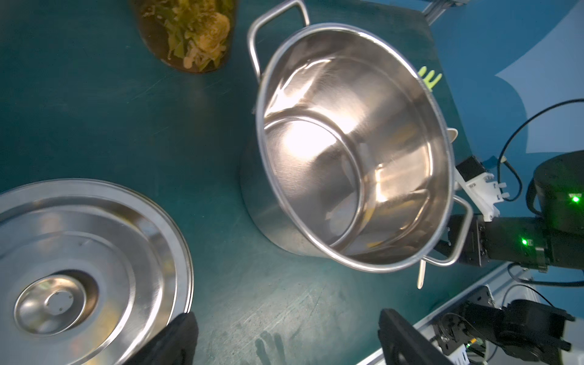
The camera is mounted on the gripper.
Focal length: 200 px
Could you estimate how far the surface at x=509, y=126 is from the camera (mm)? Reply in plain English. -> The distance between the lens and the surface at x=509, y=126 is 530 mm.
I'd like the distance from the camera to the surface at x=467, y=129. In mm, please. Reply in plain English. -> The surface at x=467, y=129 is at a depth of 609 mm.
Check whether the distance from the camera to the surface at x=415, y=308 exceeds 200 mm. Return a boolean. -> true
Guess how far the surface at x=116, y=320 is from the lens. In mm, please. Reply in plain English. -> The surface at x=116, y=320 has a depth from the camera of 237 mm.
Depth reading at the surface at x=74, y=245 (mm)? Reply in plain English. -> The z-distance from the camera to the surface at x=74, y=245 is 234 mm.
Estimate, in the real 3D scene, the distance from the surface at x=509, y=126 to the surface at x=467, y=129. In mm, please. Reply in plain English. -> Straight-line distance, the surface at x=509, y=126 to the surface at x=467, y=129: 91 mm.
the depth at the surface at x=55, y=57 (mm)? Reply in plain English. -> The photo places the surface at x=55, y=57 at a depth of 268 mm.
